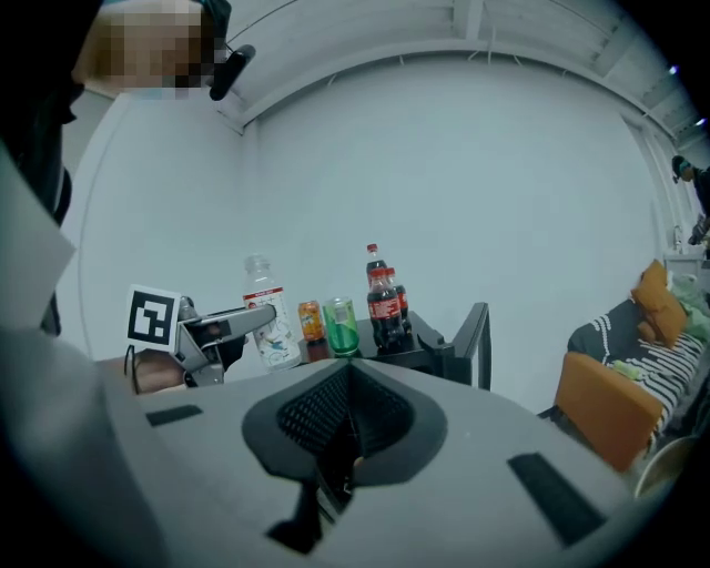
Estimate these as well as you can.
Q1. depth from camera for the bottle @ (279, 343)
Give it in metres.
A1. 0.24 metres

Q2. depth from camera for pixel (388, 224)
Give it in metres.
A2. 0.80 metres

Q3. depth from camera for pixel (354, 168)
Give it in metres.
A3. 0.83 metres

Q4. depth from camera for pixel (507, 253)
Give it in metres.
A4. 0.63 metres

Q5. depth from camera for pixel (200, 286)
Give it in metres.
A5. 0.68 metres

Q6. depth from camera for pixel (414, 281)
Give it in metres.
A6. 0.77 metres

